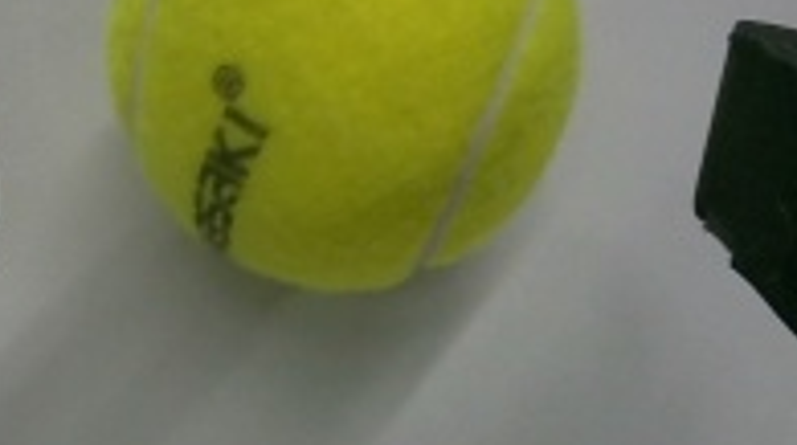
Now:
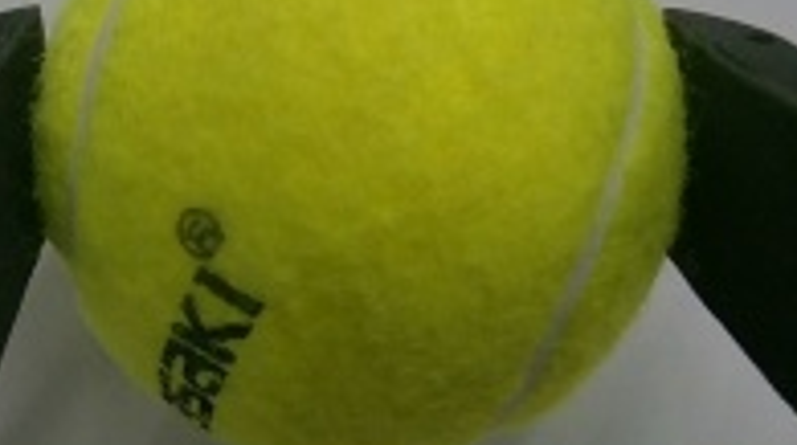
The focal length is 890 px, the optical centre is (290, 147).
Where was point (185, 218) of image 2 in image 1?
[219, 72]
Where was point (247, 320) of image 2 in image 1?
[258, 142]
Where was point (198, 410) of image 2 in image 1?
[221, 223]
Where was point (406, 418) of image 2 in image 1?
[372, 217]
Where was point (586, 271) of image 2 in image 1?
[496, 111]
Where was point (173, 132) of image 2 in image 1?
[215, 9]
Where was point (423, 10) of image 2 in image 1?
out of view
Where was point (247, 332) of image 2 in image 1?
[258, 151]
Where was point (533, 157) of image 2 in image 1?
[455, 25]
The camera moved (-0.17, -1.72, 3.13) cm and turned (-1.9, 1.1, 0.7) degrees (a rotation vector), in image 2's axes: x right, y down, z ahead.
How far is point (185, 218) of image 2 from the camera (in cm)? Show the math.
In image 1: (219, 72)
Lens distortion: small
Without the rotation = (219, 72) rotated by (1.9, -1.1, -0.7) degrees = (200, 43)
Parallax in y = 43 - 218 = -175 px
Pixels from centre = 43 - 147 = -104 px
Depth = (focal length × move down - pixels from centre × move ahead) / parallax = (890 × (-1.72) - (-104) × 3.13) / (-175) = (-1530.8 - (-325.52)) / (-175) = -1205.28 / (-175) = 6.9 cm
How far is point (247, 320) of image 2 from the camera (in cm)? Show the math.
In image 1: (258, 142)
Lens distortion: small
Without the rotation = (258, 142) rotated by (1.9, -1.1, -0.7) degrees = (241, 113)
Parallax in y = 113 - 320 = -207 px
Pixels from centre = 113 - 147 = -34 px
Depth = (focal length × move down - pixels from centre × move ahead) / parallax = (890 × (-1.72) - (-34) × 3.13) / (-207) = (-1530.8 - (-106.42)) / (-207) = -1424.38 / (-207) = 6.9 cm
